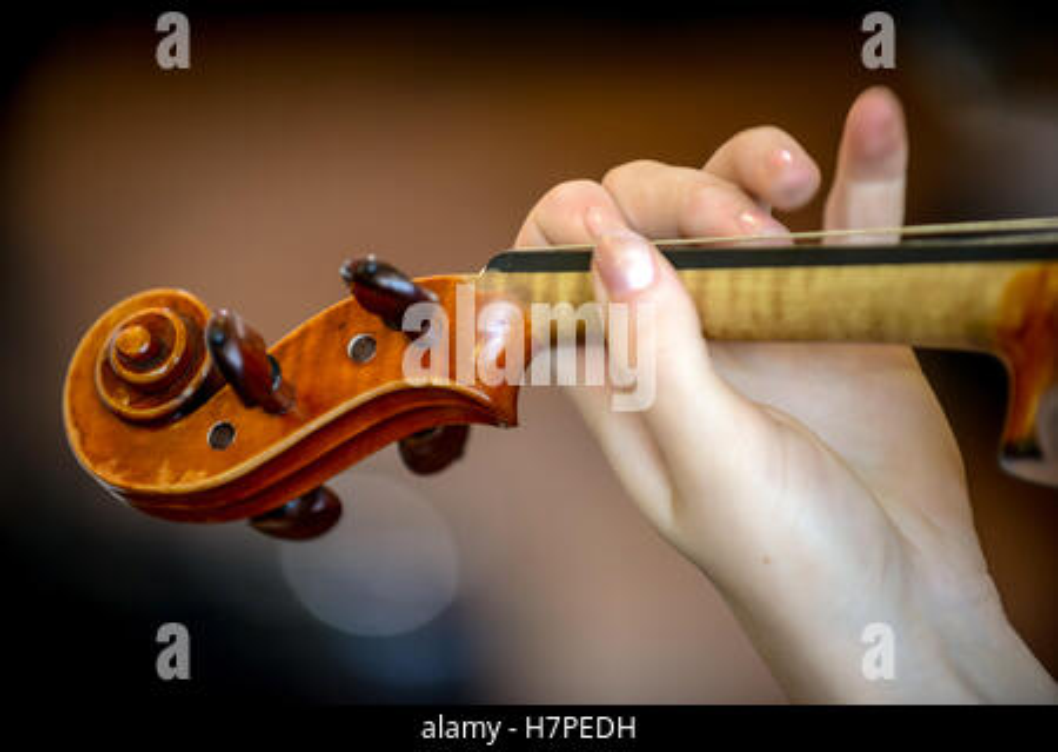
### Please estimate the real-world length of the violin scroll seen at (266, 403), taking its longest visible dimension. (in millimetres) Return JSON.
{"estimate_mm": 101}

